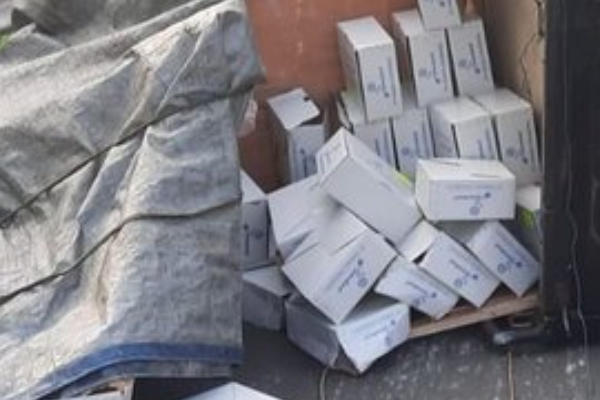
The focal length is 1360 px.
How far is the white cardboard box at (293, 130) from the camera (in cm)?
487.9
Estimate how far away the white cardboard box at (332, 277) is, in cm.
432.8
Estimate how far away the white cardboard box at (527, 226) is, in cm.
450.8
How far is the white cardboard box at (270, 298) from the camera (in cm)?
457.4
